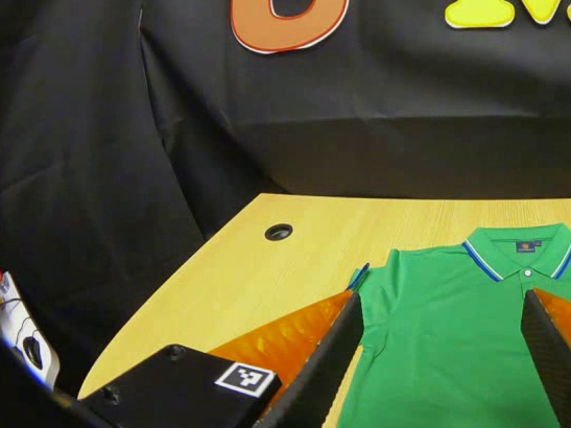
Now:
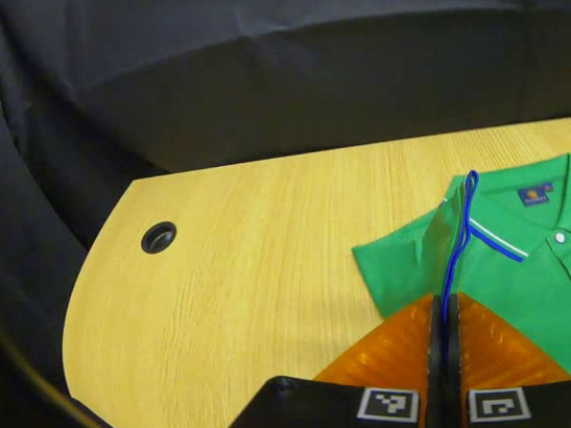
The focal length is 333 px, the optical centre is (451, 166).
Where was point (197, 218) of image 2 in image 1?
[309, 225]
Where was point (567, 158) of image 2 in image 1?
[558, 226]
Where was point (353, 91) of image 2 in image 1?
[426, 163]
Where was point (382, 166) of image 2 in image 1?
[436, 215]
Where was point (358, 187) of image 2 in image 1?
[417, 225]
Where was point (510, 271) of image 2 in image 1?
[487, 286]
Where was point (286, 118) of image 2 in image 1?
[380, 174]
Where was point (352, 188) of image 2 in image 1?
[413, 225]
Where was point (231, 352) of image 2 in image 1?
[306, 297]
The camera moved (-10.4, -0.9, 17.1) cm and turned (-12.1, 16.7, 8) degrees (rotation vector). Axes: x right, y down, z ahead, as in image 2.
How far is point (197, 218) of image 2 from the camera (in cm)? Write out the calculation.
Same point in image 1: (309, 225)
Lens distortion: too large to triangulate
Estimated depth ≈ 29.2 cm
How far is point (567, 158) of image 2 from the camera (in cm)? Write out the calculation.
Same point in image 1: (558, 226)
Lens distortion: too large to triangulate
Estimated depth ≈ 36.1 cm
